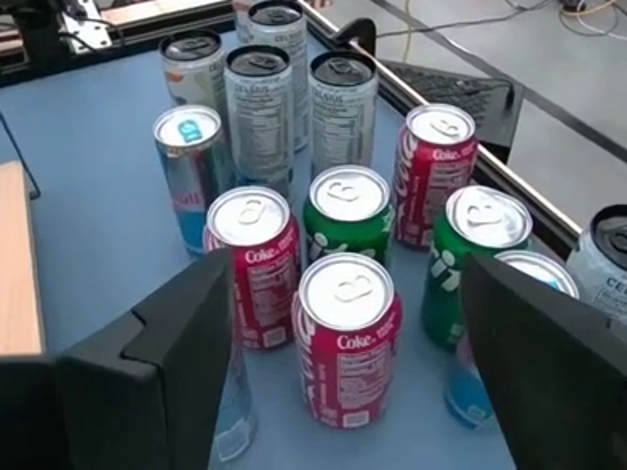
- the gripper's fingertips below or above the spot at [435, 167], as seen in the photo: Below
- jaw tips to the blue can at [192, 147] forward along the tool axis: 10.8 inches
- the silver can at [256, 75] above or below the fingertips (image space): Above
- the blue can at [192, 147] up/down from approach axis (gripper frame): 2.1 inches down
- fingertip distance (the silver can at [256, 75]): 12.9 inches
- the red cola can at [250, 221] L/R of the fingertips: Left
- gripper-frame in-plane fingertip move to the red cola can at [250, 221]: 2.1 inches to the left, then 3.4 inches down
